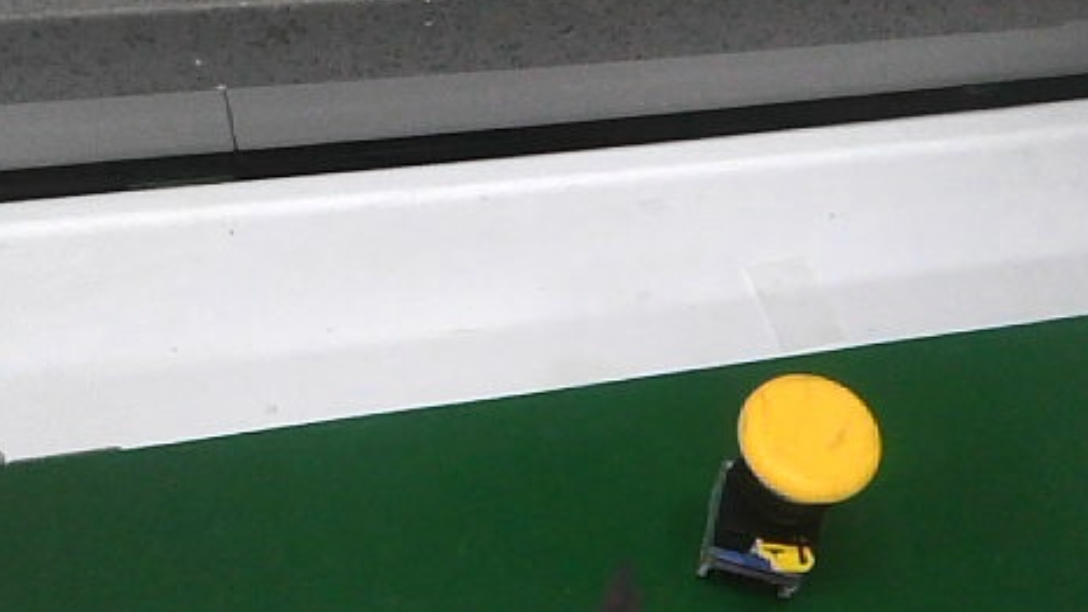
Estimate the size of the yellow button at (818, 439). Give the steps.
True span ≈ 3.7 cm
Edges: (738, 439), (879, 439)
Span in pixels = 879 − 738 = 141 px
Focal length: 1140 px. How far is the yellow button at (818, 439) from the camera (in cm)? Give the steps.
Depth = focal length × true span ÷ span in pixels = 1140 × 3.7 ÷ 141 = 29.9 cm
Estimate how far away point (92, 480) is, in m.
0.349
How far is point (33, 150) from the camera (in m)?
0.467
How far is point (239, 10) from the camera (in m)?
0.416
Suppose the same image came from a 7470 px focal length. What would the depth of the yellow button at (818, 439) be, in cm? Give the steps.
Depth = focal length × true span ÷ span in pixels = 7470 × 3.7 ÷ 141 = 196.0 cm
